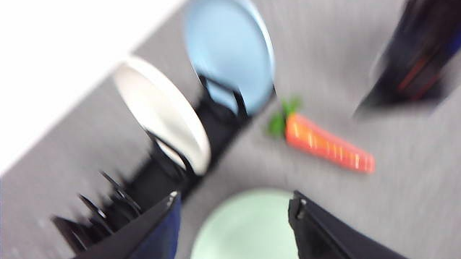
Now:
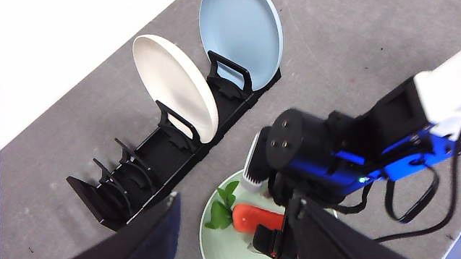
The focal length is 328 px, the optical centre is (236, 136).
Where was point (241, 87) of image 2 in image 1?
[234, 109]
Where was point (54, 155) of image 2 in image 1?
[43, 190]
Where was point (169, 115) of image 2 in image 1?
[159, 143]
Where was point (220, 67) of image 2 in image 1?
[211, 88]
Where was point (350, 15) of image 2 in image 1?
[348, 24]
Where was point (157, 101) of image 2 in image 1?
[145, 130]
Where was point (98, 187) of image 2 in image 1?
[88, 227]
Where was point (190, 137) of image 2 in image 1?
[182, 166]
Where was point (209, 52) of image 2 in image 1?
[198, 74]
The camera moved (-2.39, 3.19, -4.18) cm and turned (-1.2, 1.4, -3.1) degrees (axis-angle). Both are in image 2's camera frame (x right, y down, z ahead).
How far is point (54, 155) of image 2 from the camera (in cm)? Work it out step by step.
Match in image 1: (43, 190)
Lens distortion: small
With the camera's turn undone = (43, 190) rotated by (1.2, -1.4, 3.1) degrees = (30, 173)
Shift in x = 30 − 54 = -24 px
Pixels from centre = 30 − 236 = -206 px
Depth = (focal length × move right − pixels from centre × move ahead) ÷ shift = (328 × (-2.39) − (-206) × (-4.18)) ÷ (-24) = (-783.92 − 861.08) ÷ (-24) = -1645 ÷ (-24) = 68.5 cm
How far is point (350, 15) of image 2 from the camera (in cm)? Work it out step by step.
Match in image 1: (348, 24)
Lens distortion: small
With the camera's turn undone = (348, 24) rotated by (1.2, -1.4, 3.1) degrees = (346, 23)
Shift in y = 23 − 15 = 8 px, too small to triangulate
Estimated depth ≈ 69.3 cm
